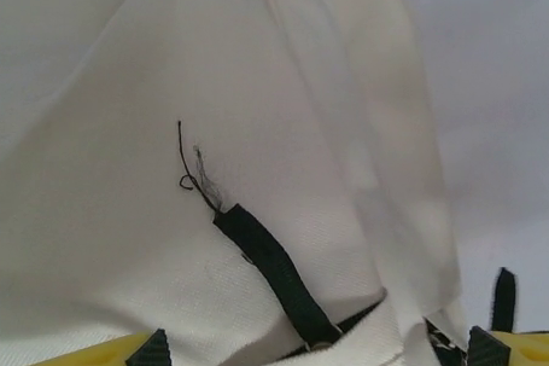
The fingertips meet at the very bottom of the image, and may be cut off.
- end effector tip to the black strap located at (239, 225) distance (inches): 2.9
